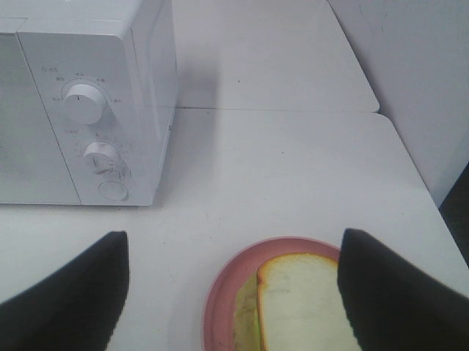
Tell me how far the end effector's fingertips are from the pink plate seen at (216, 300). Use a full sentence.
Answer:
The straight-line distance between the gripper tips and the pink plate seen at (216, 300) is 30.0 cm.
